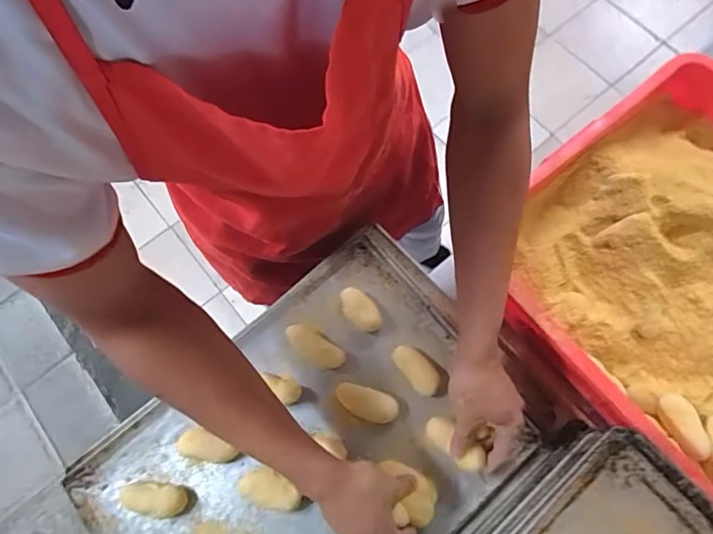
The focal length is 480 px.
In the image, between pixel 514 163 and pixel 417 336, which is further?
pixel 417 336

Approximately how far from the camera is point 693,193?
555 mm

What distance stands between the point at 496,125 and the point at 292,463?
35.5cm

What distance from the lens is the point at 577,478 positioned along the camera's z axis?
0.419 meters

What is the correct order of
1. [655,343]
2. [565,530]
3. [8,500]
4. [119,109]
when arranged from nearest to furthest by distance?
1. [119,109]
2. [565,530]
3. [655,343]
4. [8,500]

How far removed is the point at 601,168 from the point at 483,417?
35.9cm

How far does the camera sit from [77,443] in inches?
56.53

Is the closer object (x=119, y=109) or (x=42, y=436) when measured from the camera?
(x=119, y=109)

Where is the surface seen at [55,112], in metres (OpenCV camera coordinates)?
(-0.145, -0.075, 0.240)

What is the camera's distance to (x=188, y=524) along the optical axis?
54.9cm

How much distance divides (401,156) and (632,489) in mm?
455

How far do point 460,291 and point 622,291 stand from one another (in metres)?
0.225

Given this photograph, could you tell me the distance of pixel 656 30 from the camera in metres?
1.698

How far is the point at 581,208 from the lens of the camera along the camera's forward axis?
60.9 cm

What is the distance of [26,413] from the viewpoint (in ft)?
4.841

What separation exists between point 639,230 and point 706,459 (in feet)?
0.846

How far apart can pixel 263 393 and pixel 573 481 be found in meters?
0.293

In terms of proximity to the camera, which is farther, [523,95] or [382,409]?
[382,409]

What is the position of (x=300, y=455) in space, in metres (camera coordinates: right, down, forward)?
(-0.049, 0.171, 0.436)

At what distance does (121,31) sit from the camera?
22.4 centimetres

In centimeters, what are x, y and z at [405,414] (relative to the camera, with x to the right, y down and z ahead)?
(5.9, 17.5, 56.6)

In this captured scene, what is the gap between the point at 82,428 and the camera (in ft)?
4.735

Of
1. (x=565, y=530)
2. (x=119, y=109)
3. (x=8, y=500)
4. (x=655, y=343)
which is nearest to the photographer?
(x=119, y=109)
